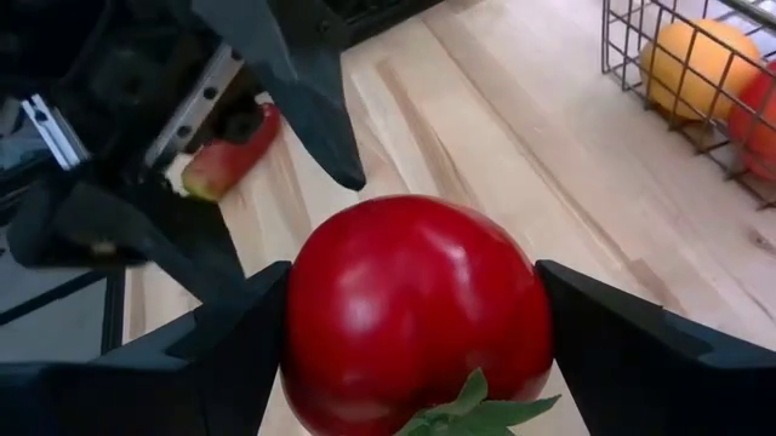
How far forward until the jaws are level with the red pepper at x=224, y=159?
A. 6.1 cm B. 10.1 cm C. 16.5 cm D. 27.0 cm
D.
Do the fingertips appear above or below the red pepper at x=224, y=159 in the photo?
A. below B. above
A.
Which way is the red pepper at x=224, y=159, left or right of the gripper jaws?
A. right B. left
B.
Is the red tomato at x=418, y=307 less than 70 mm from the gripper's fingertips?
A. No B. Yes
B.
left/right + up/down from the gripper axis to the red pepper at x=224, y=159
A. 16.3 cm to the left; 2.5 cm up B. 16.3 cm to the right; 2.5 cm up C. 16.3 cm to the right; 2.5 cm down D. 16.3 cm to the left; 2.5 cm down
D.
